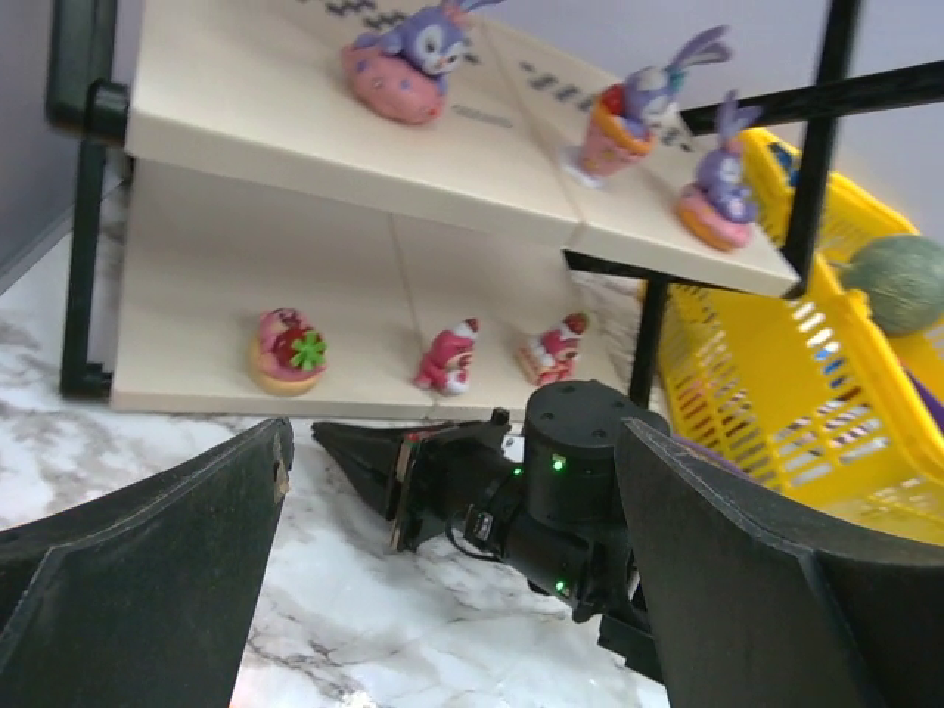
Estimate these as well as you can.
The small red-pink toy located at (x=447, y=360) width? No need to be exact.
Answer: 0.04 m
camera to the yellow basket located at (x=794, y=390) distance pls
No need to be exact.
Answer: 0.51 m
